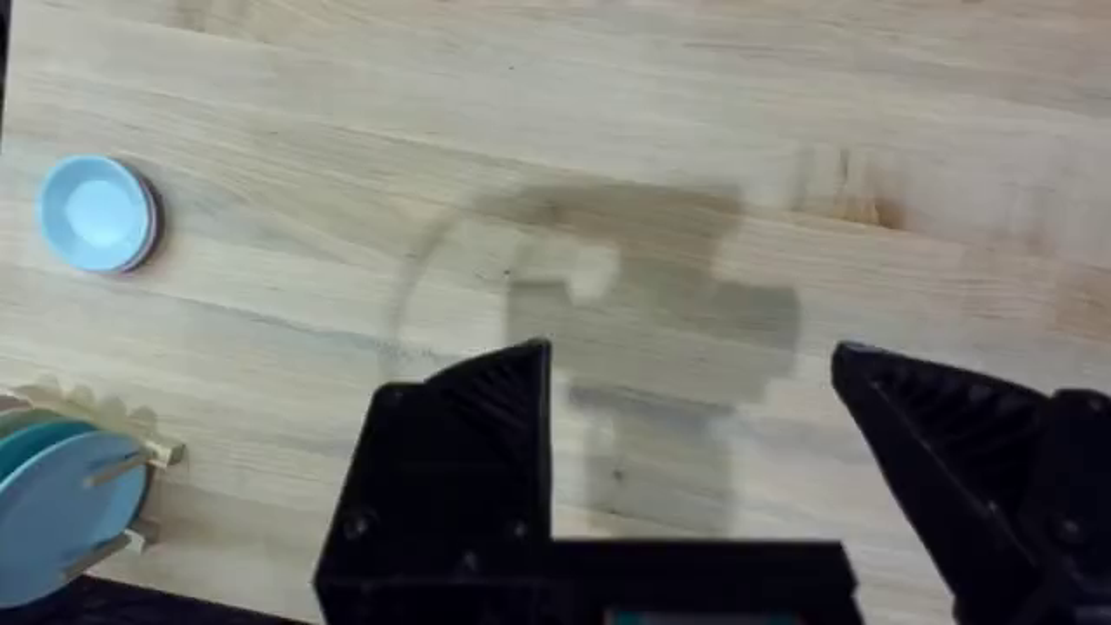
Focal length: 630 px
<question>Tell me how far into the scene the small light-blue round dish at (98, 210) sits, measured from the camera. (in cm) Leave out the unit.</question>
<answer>45.3</answer>
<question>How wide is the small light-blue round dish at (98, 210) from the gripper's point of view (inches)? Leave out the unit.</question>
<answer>3.4</answer>
